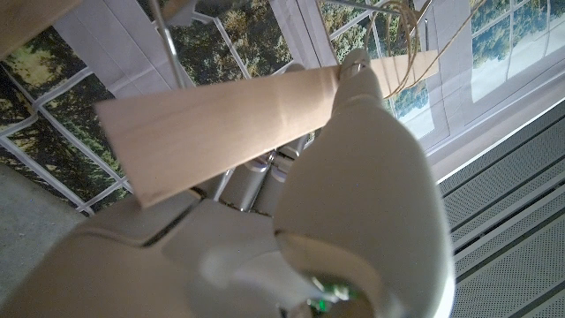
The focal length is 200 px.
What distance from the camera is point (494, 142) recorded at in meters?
0.738

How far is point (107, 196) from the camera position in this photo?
1.657 feet

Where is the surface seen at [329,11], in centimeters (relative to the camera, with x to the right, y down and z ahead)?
(10.2, -33.3, 45.9)

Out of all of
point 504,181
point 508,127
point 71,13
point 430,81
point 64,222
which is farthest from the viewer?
point 504,181

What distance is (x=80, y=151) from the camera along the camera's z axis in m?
0.451

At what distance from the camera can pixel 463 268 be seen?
3.566 ft

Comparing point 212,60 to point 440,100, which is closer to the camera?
point 212,60

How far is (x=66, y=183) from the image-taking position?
0.473 metres

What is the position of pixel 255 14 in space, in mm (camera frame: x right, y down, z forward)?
(-67, -306, 429)

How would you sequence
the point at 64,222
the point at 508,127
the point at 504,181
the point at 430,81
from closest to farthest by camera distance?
the point at 64,222 < the point at 430,81 < the point at 508,127 < the point at 504,181

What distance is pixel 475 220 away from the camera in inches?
46.03

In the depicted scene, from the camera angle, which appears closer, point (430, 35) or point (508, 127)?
point (430, 35)

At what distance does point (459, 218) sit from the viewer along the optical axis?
1199 mm

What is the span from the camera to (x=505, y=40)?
1.927ft

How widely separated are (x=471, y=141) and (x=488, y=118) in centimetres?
8.3

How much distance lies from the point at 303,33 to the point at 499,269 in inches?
58.68

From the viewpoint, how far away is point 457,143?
70.8 cm

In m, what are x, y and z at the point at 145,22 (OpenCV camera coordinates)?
(-0.286, -0.270, 0.399)

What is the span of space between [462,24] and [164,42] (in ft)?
2.502

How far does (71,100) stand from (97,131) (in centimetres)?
6.8

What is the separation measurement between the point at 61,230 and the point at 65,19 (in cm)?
43.9

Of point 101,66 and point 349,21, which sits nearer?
point 101,66

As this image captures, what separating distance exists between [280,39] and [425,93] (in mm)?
466
